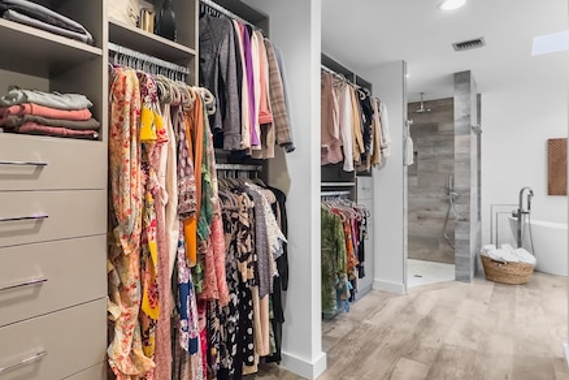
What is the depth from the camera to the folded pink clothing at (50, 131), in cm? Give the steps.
Edges: (14, 129), (99, 132)
True span across the line of sight: about 27.4 cm
Apparent span = sqrt((99 - 14)^2 + (132 - 129)^2) = 85 px
Focal length: about 350 px
Distance = focal length * true span / apparent span = 350 * 27.4 / 85 = 112.8 cm
